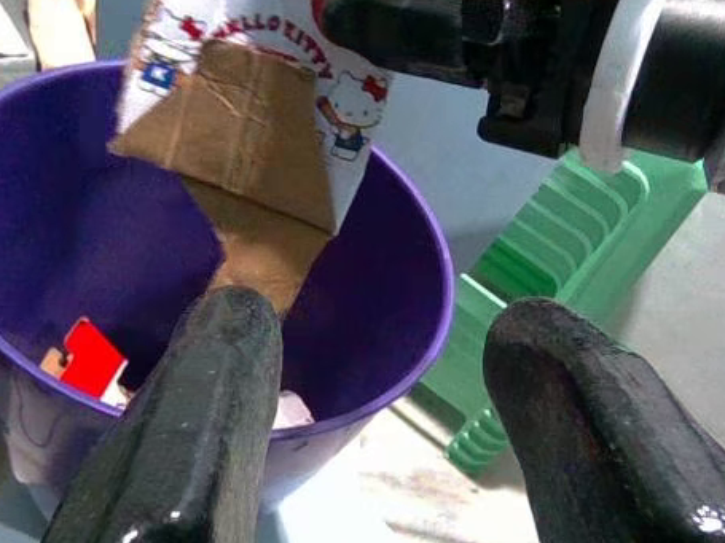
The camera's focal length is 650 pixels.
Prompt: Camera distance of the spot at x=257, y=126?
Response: 269 mm.

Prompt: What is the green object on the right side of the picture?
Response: A ridged plastic rack, possibly a dish rack

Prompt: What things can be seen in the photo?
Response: A purple bin with some scraps inside, a piece of Hello Kitty cardboard packaging, a green ridged plastic rack, and black gripper fingers are in view.

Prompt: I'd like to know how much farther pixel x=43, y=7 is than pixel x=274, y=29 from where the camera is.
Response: 442 mm.

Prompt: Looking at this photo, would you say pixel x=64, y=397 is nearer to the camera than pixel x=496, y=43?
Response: No.

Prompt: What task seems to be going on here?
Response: The gripper seems to be putting a piece of printed cardboard packaging into a purple bin, or taking it out.

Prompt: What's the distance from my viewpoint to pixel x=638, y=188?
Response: 761 mm.

